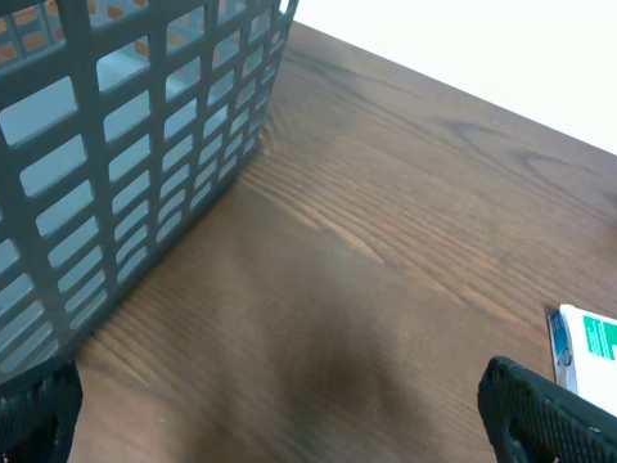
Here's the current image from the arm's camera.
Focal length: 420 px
Query: Where's the white-and-green carton seen at (595, 346) relative to the claw, left or right? Tell me briefly.
Result: Right, that's it.
Query: depth from camera for the white-and-green carton seen at (595, 346)
No need to be exact. Tell me briefly.
Result: Around 30 centimetres.
